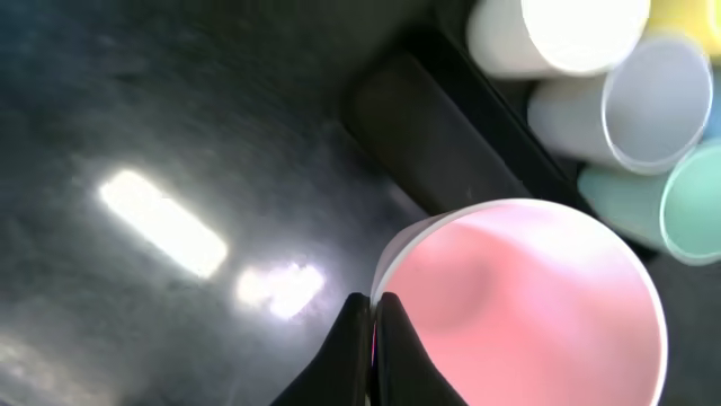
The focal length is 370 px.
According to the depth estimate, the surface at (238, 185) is 0.26 metres from the camera.
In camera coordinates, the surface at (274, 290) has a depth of 0.27 metres.
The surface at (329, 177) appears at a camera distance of 0.27 metres.
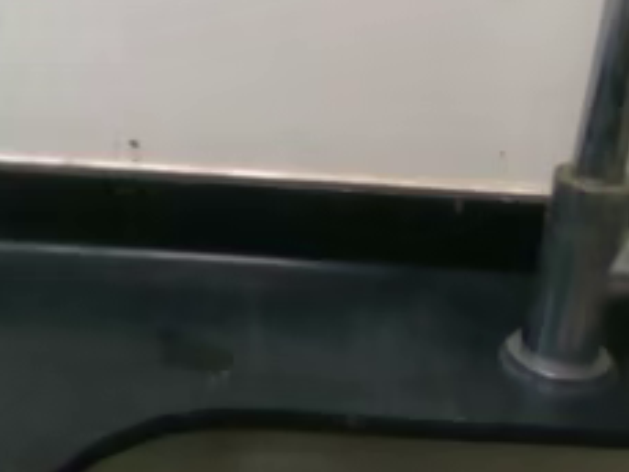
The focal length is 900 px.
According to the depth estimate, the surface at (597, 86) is 0.38 metres from the camera.
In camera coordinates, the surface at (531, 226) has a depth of 0.49 metres.
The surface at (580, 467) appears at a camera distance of 0.39 metres.
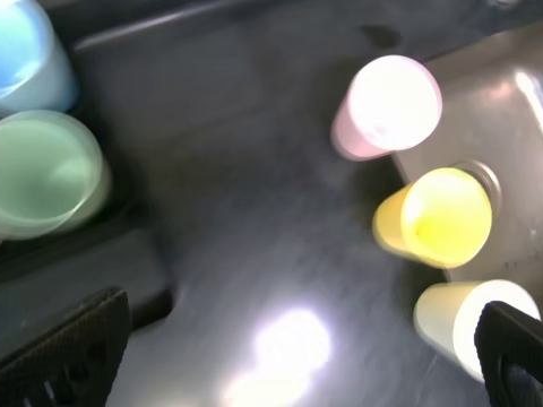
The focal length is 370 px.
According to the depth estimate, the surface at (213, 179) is 0.35 metres from the camera.
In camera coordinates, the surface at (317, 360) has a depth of 0.34 metres.
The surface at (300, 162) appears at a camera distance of 0.37 metres.
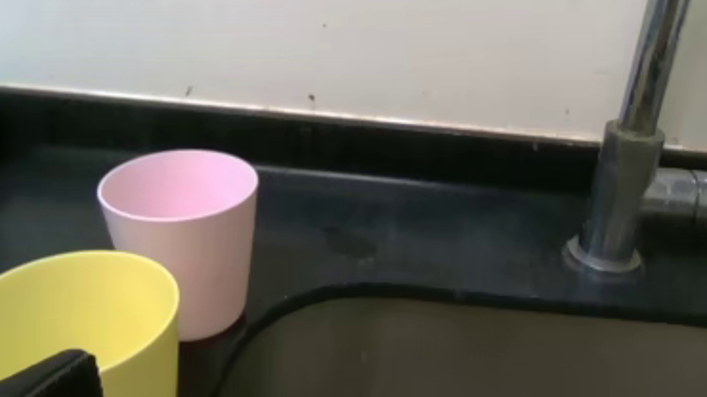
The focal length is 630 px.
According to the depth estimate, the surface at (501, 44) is 0.46 metres from the camera.
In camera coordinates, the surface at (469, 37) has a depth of 0.46 metres.
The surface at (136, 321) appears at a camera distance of 0.27 metres.
